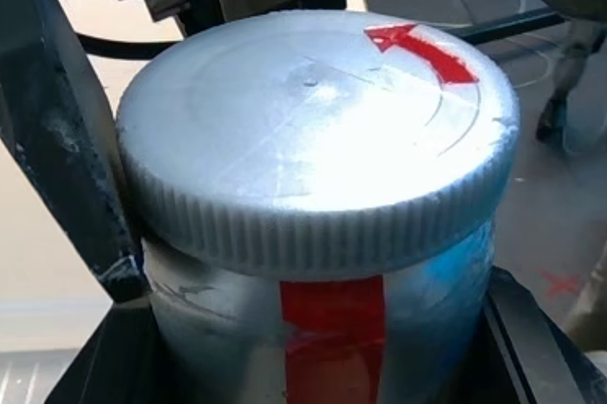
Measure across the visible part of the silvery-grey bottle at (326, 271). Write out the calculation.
Actual size ≈ 4.8 cm
Edges: (150, 235), (480, 304)
Apparent size = √((480 - 150)² + (304 - 235)²) = 337 px
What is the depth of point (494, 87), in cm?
8.6
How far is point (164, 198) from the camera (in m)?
0.08
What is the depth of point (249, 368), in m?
0.09
